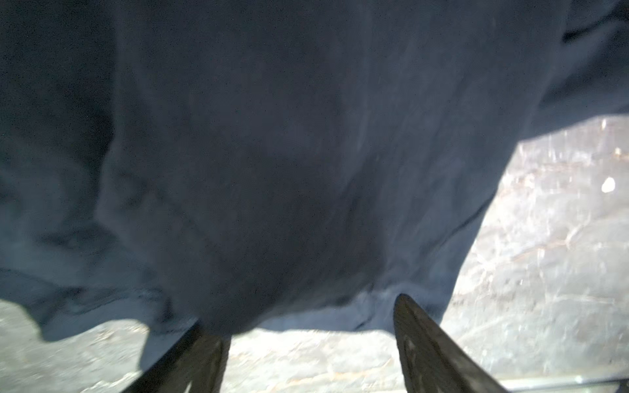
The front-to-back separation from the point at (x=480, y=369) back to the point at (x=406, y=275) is 7.0 centimeters.
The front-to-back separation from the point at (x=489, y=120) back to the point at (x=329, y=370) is 4.9 centimeters.
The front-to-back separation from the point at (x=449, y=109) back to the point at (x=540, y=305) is 5.5 centimeters.
